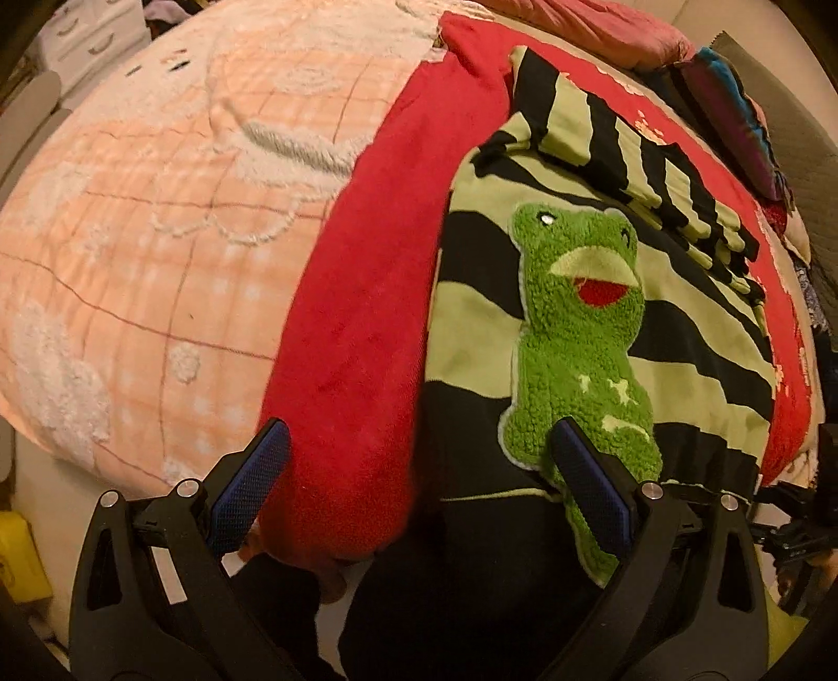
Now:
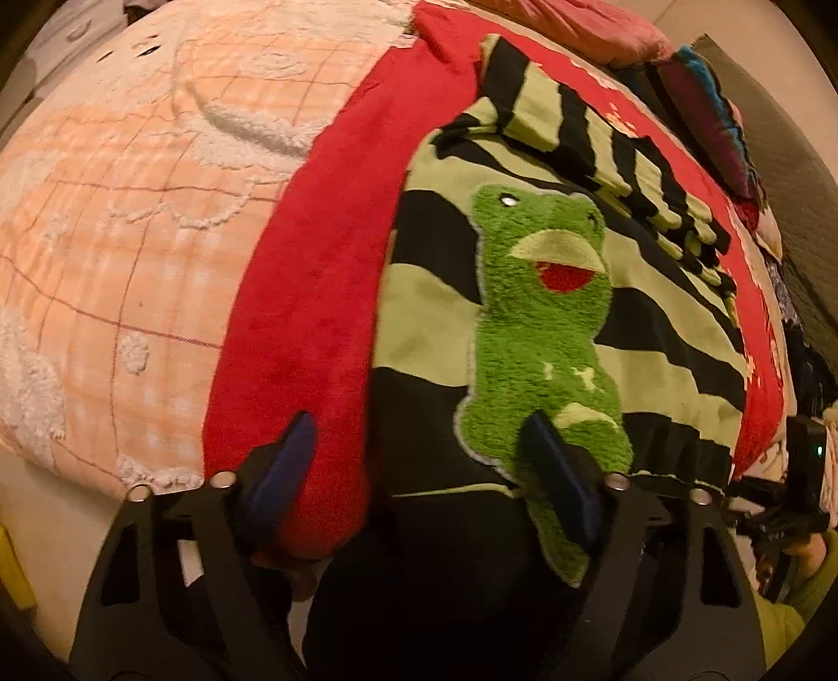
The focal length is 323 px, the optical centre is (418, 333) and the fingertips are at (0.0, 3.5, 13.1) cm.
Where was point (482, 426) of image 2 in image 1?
[523, 434]
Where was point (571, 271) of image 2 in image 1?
[606, 286]
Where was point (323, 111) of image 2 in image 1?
[362, 129]
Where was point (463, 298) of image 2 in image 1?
[506, 314]
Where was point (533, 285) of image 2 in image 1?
[572, 301]
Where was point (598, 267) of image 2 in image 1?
[632, 282]
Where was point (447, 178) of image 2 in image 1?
[488, 197]
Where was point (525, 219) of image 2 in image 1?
[562, 236]
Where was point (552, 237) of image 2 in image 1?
[588, 254]
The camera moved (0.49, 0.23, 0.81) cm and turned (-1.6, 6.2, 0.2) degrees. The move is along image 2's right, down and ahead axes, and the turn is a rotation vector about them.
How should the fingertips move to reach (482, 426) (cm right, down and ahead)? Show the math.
Match in image 1: (523, 434)
Lens distortion: small
Without the rotation = (523, 434) rotated by (1.6, -6.2, -0.2) degrees = (485, 421)
Parallax in y = 421 - 426 = -5 px, too small to triangulate
Estimated depth: about 11.0 cm
Right of the camera: about 2.3 cm
Down from the camera: about 3.3 cm
From the fingertips = (right, down, depth) - fingertips = (2.3, 3.3, 11.0) - (0.0, 3.5, 13.1) = (2.3, -0.2, -2.1) cm
Would the fingertips close on that exact spot? maybe
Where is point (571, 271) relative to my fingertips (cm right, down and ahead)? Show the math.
Match in image 1: (606, 286)
Lens distortion: too large to triangulate
Estimated depth: about 15.8 cm
Right of the camera: about 8.2 cm
Down from the camera: about -3.4 cm
From the fingertips = (right, down, depth) - fingertips = (8.2, -3.4, 15.8) - (0.0, 3.5, 13.1) = (8.2, -6.9, 2.7) cm
Would the fingertips close on that exact spot? no
